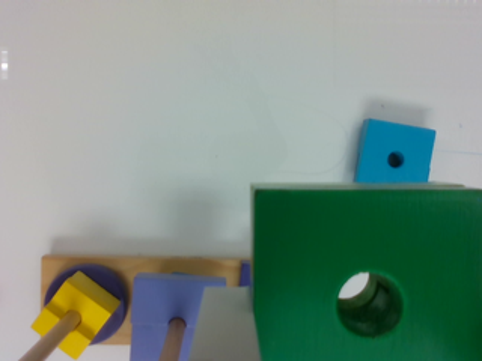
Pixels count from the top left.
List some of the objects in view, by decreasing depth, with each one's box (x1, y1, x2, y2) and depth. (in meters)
- blue block: [355, 119, 435, 184], 0.458 m
- wooden peg board: [41, 256, 243, 344], 0.454 m
- purple round disc: [44, 263, 128, 344], 0.434 m
- yellow block: [32, 271, 120, 359], 0.406 m
- blue block: [131, 274, 226, 361], 0.385 m

